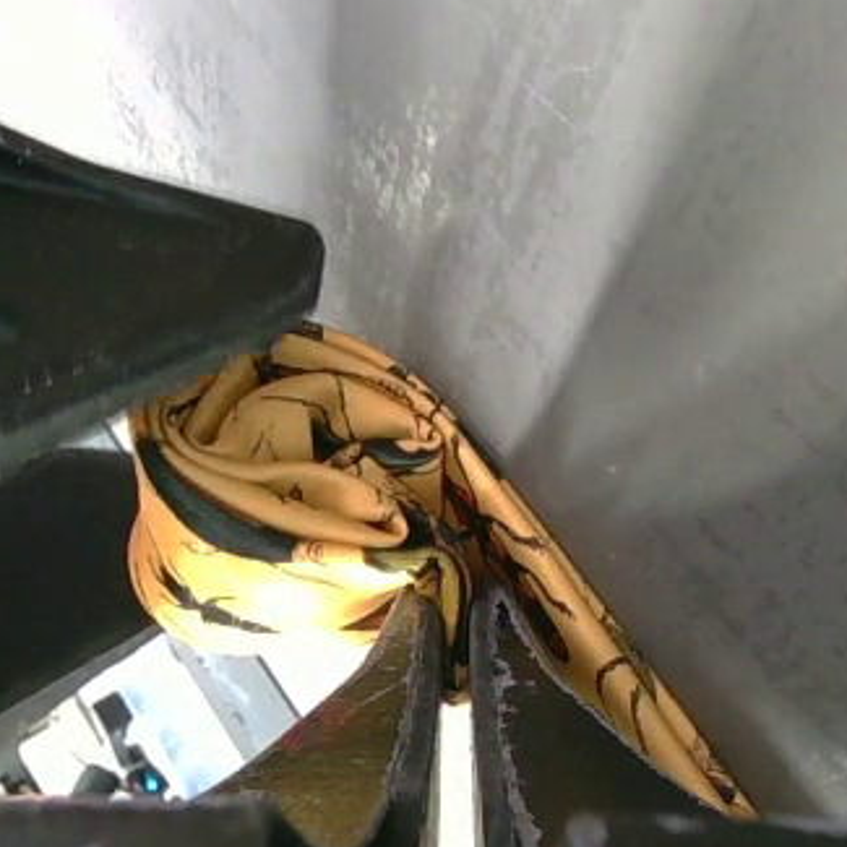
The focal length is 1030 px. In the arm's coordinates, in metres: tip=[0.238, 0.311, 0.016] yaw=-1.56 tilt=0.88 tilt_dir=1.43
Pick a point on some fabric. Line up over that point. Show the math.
Fabric: pixel (314, 486)
Spot straight below the gripper: (498, 583)
Offset right in the image ≈ -0.010 m
Offset up in the image ≈ 0.027 m
Image right, in the arm's axes = (cos(yaw), sin(yaw)) = (cos(-1.56), sin(-1.56)) = (0.011, -1.000)
Image up, in the arm's axes = (-sin(yaw), cos(yaw)) = (1.000, 0.011)
Move = offset right × image right + offset up × image up = -0.010 × (0.011, -1.000) + 0.027 × (1.000, 0.011) = (0.027, 0.010) m
Target = tip + move = (0.238, 0.311) + (0.027, 0.010) = (0.265, 0.321) m
Length of the move = √(0.027² + 0.010²) = 0.029 m
Lined up before the move (within 0.02 m)? 0.029 ≥ 0.02, so no
